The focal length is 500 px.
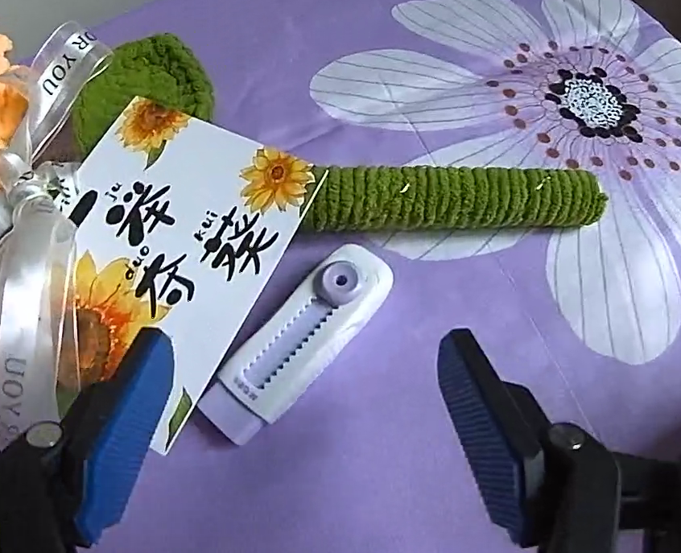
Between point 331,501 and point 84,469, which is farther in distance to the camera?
point 331,501

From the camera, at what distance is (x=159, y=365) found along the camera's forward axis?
112 mm

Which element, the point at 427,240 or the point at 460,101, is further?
the point at 460,101

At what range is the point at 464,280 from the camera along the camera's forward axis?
0.18 metres

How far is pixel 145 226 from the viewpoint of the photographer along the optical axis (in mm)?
161

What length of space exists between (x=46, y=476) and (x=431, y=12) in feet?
0.91

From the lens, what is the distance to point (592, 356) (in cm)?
16.1

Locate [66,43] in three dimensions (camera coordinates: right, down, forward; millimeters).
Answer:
(-118, -97, 171)

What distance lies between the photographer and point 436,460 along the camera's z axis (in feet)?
0.50

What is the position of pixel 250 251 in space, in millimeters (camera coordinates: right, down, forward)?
(-29, -8, 158)

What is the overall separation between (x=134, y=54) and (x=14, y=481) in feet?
0.69

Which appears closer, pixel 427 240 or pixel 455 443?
pixel 455 443

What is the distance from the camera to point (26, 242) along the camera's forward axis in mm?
130

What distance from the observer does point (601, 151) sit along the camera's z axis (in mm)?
201

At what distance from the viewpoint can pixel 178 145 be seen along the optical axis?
17.1cm

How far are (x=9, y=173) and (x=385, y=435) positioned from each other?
0.16 meters
